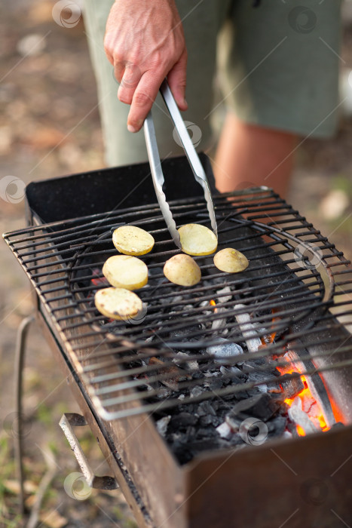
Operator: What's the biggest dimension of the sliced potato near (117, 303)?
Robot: 5.3 centimeters
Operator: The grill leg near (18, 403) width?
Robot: 0.8 centimeters
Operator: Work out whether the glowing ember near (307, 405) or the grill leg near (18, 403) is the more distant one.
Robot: the grill leg
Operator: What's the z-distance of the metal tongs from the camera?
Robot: 103.5 centimeters
